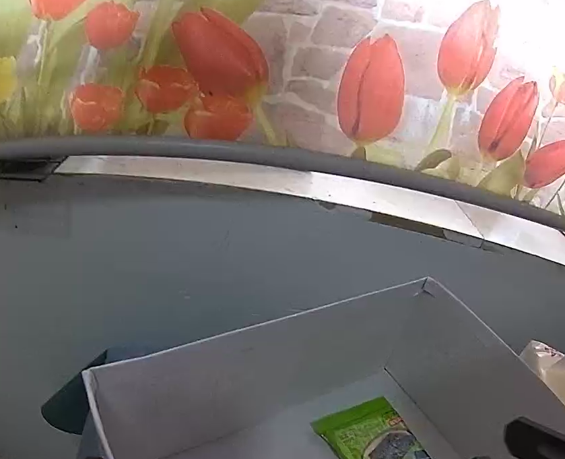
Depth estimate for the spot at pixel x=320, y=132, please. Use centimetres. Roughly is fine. approximately 36 centimetres
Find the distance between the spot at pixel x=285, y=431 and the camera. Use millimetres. approximately 310 millimetres
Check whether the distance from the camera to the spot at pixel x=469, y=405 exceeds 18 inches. no
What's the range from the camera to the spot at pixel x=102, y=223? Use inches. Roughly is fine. approximately 16 inches
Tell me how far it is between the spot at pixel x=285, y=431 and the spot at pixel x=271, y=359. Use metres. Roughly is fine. approximately 0.08 metres
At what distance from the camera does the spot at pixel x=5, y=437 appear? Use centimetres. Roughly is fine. approximately 61 centimetres
